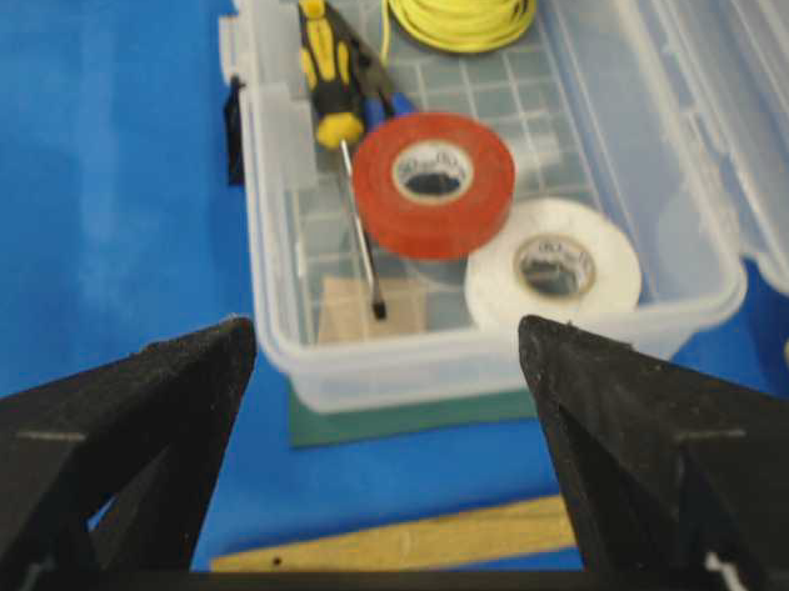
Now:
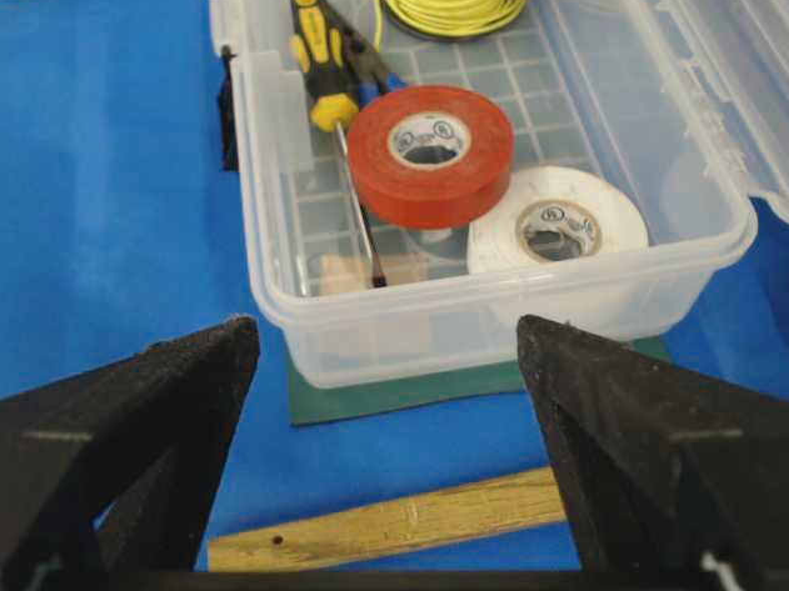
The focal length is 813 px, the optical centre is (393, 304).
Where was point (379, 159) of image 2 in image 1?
[383, 189]
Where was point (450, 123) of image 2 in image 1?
[454, 152]
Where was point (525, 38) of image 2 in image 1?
[531, 54]
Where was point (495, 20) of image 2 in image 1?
[503, 36]
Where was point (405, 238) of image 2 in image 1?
[405, 262]
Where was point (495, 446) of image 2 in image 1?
[485, 475]
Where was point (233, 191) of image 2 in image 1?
[237, 206]
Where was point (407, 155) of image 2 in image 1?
[410, 183]
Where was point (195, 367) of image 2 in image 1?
on the gripper
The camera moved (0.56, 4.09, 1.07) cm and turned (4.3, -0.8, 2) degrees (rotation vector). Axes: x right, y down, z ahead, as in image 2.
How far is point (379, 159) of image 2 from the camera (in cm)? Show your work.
Same point in image 1: (383, 189)
Lens distortion: small
Without the rotation = (383, 189) rotated by (-4.3, 0.8, -2) degrees = (391, 251)
Parallax in y = 251 - 159 = 92 px
Pixels from centre = 251 - 304 = -53 px
Depth = (focal length * move down - pixels from centre * move ahead) / parallax = (813 * 4.09 - (-53) * 1.07) / 92 = (3325.17 - (-56.71)) / 92 = 3381.88 / 92 = 36.8 cm
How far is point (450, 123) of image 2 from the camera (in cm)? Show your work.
Same point in image 1: (454, 152)
Lens distortion: small
Without the rotation = (454, 152) rotated by (-4.3, 0.8, -2) degrees = (460, 212)
Parallax in y = 212 - 123 = 89 px
Pixels from centre = 212 - 304 = -92 px
Depth = (focal length * move down - pixels from centre * move ahead) / parallax = (813 * 4.09 - (-92) * 1.07) / 89 = (3325.17 - (-98.44)) / 89 = 3423.61 / 89 = 38.5 cm
